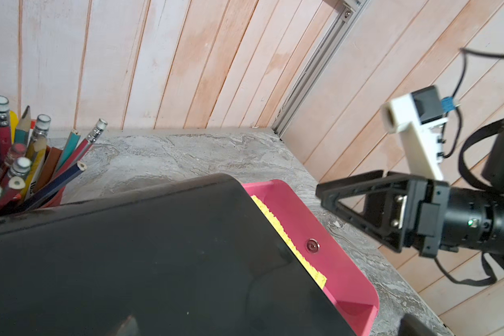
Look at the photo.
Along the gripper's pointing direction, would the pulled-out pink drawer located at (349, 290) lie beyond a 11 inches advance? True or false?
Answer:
false
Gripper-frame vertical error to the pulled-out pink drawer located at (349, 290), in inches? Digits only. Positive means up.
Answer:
-6.2
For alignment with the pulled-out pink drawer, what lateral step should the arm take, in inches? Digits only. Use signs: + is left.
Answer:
-3.7
